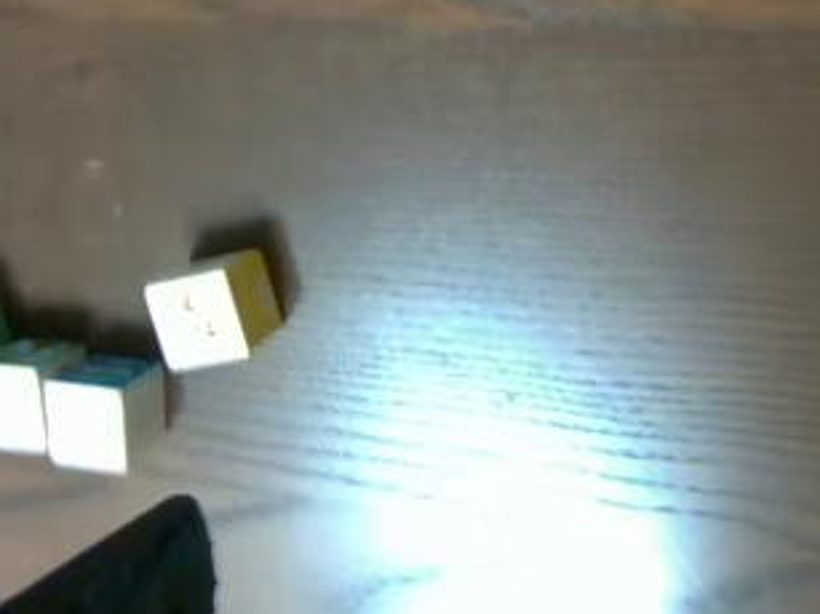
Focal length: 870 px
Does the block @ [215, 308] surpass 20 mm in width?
Yes

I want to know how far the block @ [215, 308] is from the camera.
285 mm

